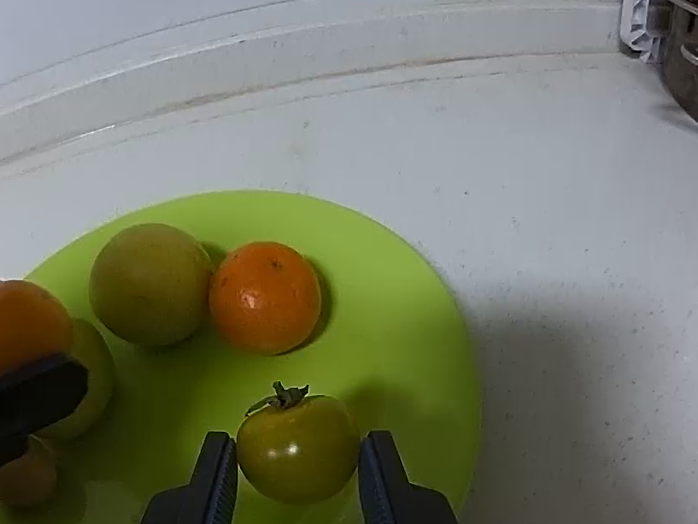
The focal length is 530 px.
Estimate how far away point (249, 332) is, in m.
0.184
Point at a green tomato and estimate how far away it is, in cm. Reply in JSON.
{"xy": [296, 443], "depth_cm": 11.3}
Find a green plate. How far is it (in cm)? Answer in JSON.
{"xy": [391, 347], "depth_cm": 18.4}
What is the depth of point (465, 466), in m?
0.143
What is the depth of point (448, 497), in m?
0.139
